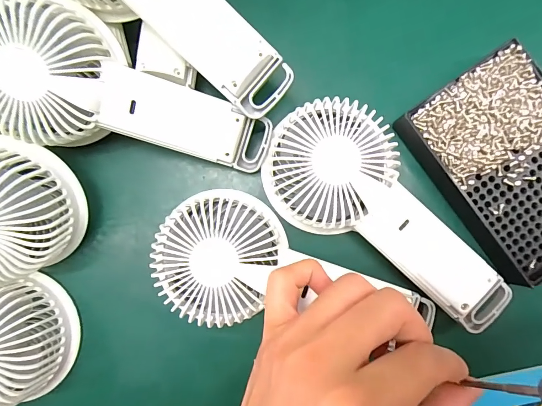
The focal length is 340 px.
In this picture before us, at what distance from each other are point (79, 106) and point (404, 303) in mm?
206

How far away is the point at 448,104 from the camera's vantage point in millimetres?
221

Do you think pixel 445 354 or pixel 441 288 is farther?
pixel 441 288

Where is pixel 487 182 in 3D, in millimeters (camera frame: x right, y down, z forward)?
(144, -13, 226)

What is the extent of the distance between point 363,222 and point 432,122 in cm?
8.0

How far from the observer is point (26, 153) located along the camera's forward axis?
0.214 meters

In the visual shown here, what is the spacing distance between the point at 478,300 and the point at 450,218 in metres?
0.061

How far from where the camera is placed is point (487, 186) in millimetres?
226

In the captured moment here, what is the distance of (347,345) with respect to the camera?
14.7cm

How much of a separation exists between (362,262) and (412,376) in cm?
10.0

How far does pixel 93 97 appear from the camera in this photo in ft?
0.667

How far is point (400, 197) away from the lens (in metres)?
0.210

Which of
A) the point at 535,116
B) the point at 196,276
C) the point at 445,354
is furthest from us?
the point at 535,116

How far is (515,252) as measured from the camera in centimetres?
22.3

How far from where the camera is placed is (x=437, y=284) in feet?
0.693

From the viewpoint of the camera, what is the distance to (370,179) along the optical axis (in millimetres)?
205

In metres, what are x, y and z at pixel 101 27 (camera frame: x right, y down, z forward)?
(-0.105, -0.109, 0.217)

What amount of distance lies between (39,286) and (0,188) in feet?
0.257

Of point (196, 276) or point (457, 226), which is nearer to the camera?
point (196, 276)

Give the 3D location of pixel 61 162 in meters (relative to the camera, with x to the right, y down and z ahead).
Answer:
(-0.138, -0.027, 0.228)

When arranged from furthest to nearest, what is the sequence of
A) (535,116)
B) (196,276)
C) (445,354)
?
1. (535,116)
2. (196,276)
3. (445,354)

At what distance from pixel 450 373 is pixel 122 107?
8.72 inches
